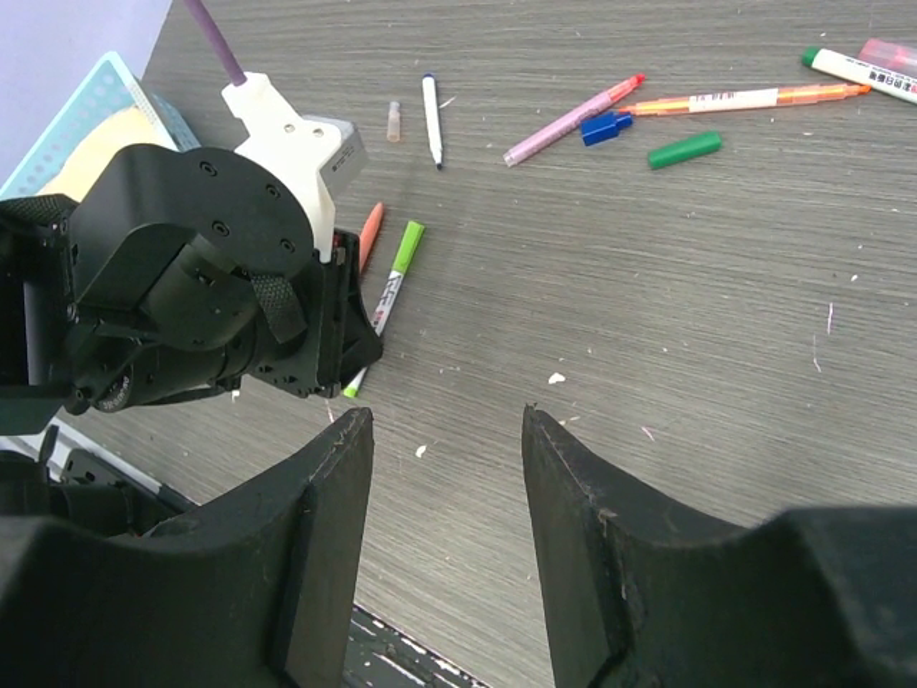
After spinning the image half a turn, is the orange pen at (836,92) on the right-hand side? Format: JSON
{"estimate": "no"}
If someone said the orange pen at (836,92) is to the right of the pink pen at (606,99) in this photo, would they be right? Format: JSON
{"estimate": "yes"}
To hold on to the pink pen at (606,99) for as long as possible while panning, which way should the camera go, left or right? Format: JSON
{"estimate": "right"}
